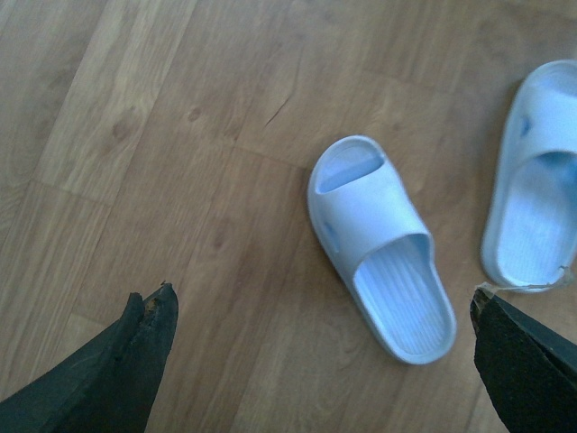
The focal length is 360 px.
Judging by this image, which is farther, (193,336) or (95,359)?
(193,336)

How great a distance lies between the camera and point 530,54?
0.40m

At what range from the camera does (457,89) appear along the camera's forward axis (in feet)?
1.32

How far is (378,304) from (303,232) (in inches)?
4.26

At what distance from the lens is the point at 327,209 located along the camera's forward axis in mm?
354

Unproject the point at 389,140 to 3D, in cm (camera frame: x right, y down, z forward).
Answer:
(11.2, -9.0, 39.9)

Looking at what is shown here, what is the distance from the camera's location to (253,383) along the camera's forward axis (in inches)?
15.11

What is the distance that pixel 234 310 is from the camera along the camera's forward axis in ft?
1.29

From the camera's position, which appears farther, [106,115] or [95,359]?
[106,115]

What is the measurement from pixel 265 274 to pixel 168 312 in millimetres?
298

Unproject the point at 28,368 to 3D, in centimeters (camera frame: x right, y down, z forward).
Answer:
(-29.1, 16.4, 39.9)

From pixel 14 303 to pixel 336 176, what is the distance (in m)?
0.39

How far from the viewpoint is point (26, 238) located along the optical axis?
409mm

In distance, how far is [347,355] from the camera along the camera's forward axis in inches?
15.08

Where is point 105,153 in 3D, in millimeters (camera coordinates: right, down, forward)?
(-210, -78, 413)

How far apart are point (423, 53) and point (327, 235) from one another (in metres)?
0.24

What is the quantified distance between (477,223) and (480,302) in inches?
12.97

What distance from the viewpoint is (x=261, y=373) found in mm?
385

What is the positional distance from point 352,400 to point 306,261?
15.5 cm

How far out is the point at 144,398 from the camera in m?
0.08

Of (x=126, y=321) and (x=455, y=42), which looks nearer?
(x=126, y=321)
